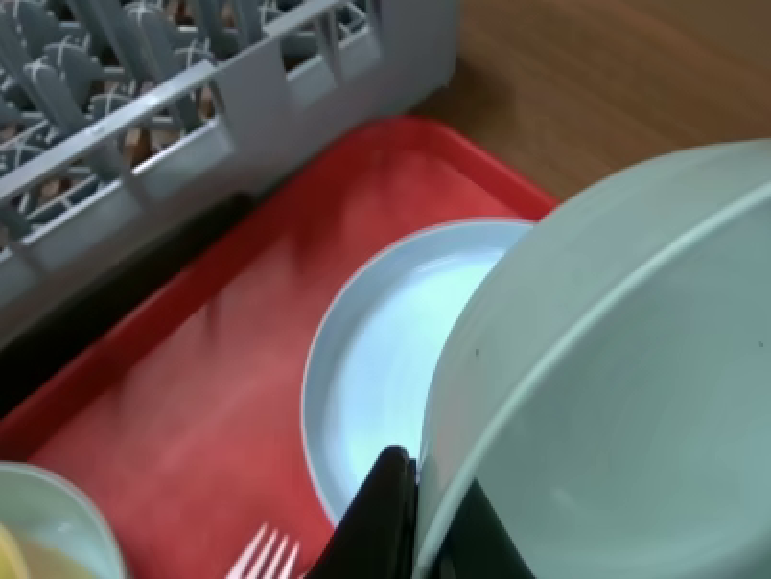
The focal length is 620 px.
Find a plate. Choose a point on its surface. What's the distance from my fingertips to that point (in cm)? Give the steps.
Where the fingertips would meet: at (418, 476), depth ~ 9.5 cm
Plate: at (394, 313), depth ~ 30.7 cm
Ahead = object depth - fingertip depth = 30.7 - 9.5 = 21.2 cm
Right of the fingertips ~ -1.2 cm
Down from the fingertips ~ -0.3 cm
Straight-line distance = sqrt(ahead**2 + right**2 + down**2) = sqrt(21.2**2 + (-1.2)**2 + (-0.3)**2) = 21.2 cm
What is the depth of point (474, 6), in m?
0.43
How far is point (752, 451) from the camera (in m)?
0.13
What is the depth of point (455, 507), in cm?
7.0
